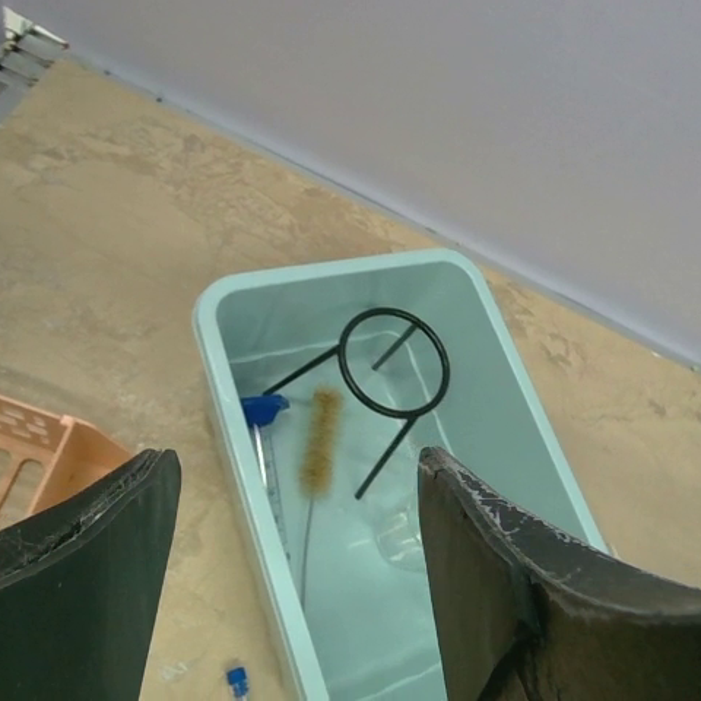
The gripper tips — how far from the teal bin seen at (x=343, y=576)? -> 36.3 cm
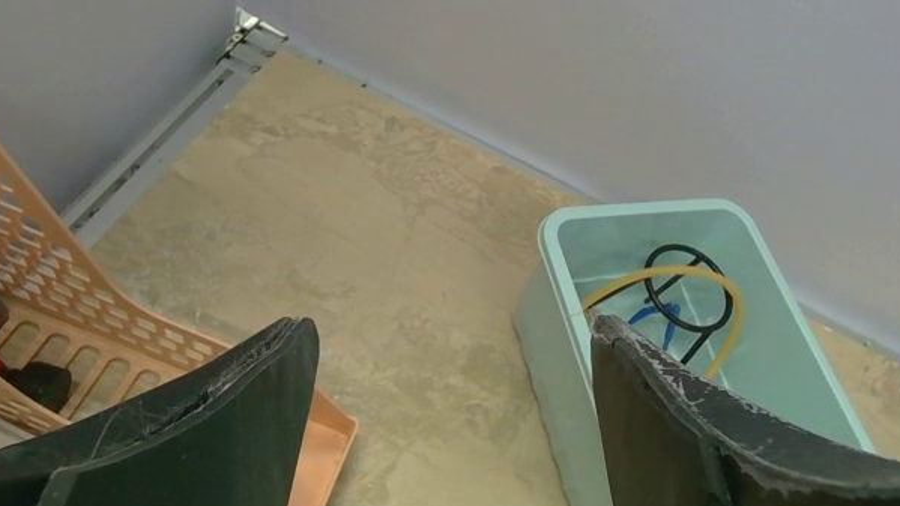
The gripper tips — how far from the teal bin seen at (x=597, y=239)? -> 41.3 cm
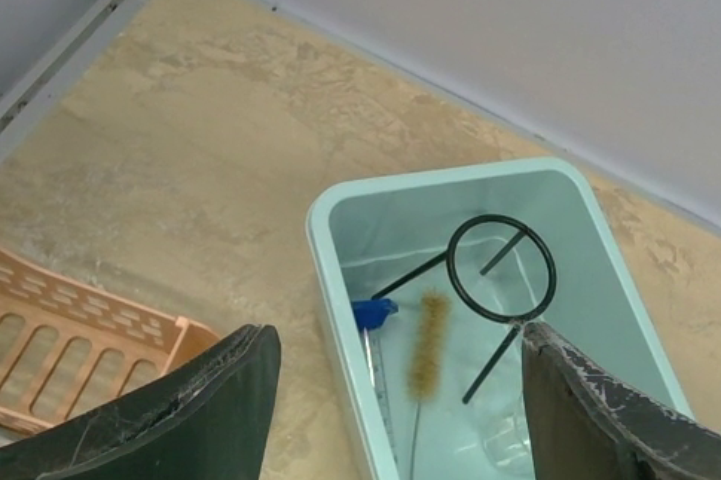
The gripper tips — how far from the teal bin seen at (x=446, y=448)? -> 38.2 cm
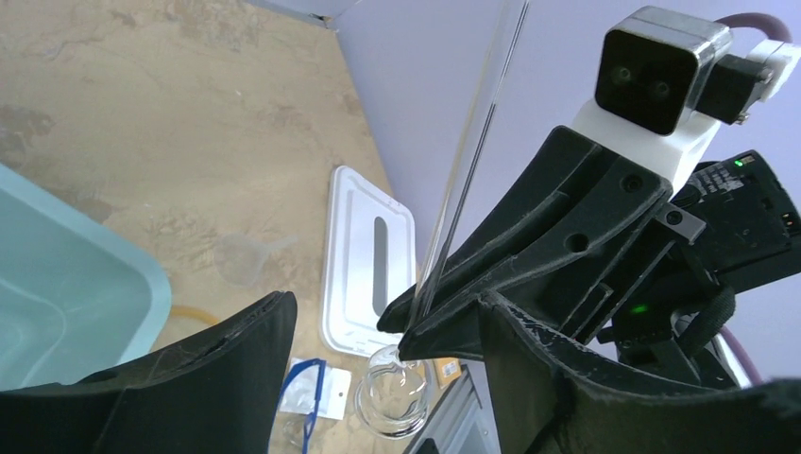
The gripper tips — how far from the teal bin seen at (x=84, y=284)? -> 21.2 cm
